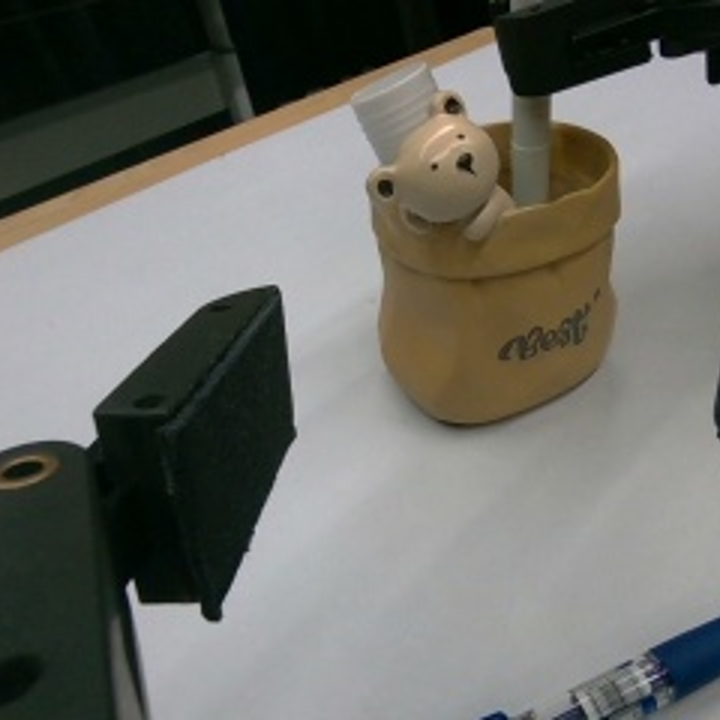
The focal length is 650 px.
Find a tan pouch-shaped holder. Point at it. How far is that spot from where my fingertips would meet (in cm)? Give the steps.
Where the fingertips would meet: at (487, 332), depth ≈ 10.8 cm
Tan pouch-shaped holder: at (496, 307), depth ≈ 19.4 cm
Forward = object depth − fingertip depth = 19.4 − 10.8 = 8.6 cm
Right of the fingertips ≈ 0.6 cm
Down from the fingertips ≈ -1.1 cm
Distance = √(forward² + right² + down²) = √(8.6² + 0.6² + (-1.1)²) = 8.7 cm
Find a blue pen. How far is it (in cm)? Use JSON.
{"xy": [655, 679], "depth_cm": 14.6}
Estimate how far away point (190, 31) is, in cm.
199.6
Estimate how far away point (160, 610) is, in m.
0.184
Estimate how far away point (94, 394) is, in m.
0.260
